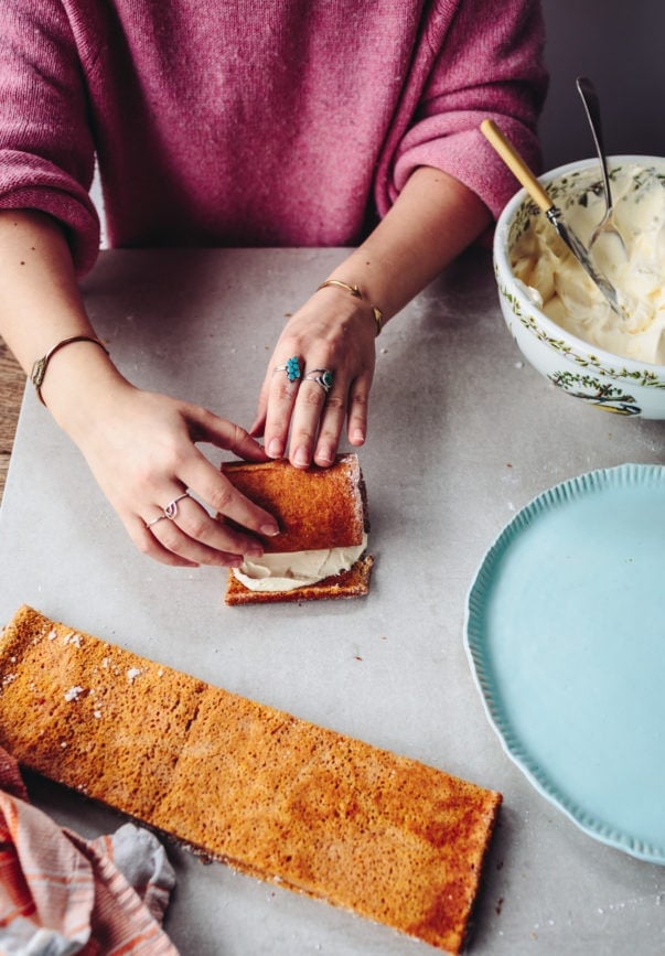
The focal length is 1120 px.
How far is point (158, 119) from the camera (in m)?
0.967
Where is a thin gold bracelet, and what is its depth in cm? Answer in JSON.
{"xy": [49, 356], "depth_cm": 86.8}
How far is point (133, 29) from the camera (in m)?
0.901
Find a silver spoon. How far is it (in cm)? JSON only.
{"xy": [600, 149], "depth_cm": 87.0}
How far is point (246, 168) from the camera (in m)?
1.013
